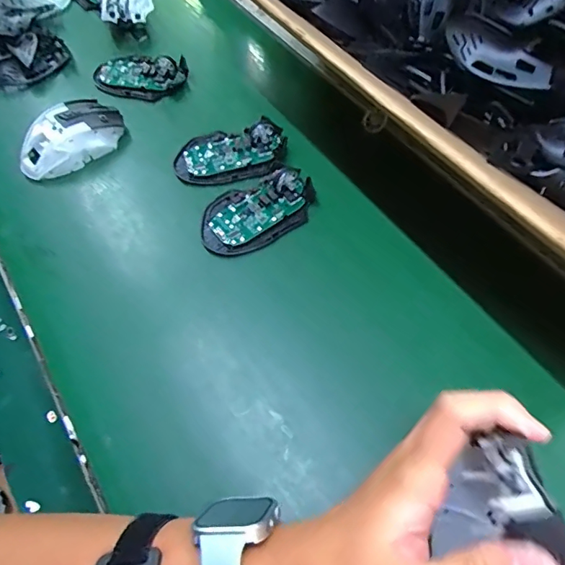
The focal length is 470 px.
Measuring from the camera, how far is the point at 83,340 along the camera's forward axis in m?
0.473

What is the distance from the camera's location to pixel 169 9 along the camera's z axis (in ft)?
2.085

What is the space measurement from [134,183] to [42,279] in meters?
0.132

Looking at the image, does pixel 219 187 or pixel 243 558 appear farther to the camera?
pixel 219 187

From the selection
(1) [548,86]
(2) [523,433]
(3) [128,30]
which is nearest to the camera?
(2) [523,433]

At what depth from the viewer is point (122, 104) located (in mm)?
525

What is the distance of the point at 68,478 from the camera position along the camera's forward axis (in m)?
0.333

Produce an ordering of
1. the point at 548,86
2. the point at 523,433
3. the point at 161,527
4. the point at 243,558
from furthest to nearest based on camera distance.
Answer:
1. the point at 548,86
2. the point at 161,527
3. the point at 243,558
4. the point at 523,433

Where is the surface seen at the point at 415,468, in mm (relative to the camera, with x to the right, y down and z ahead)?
(63, 88, 223)

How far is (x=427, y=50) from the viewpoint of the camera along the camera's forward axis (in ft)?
1.411

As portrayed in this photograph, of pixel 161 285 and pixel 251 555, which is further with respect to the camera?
pixel 161 285

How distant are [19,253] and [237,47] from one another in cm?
44.2

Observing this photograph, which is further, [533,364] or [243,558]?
[533,364]

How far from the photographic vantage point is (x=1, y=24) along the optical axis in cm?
62.7

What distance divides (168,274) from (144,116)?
0.209 metres

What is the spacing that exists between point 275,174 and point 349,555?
0.332 m

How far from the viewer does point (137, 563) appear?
9.60 inches

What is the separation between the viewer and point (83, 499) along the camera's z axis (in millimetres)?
328

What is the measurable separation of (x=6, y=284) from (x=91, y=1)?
459mm

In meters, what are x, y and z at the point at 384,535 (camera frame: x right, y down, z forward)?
(0.046, 0.115, 0.214)

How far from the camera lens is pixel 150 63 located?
561mm

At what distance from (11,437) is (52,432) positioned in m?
0.031

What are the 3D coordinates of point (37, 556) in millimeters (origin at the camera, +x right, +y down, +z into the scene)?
(-139, 155, 266)
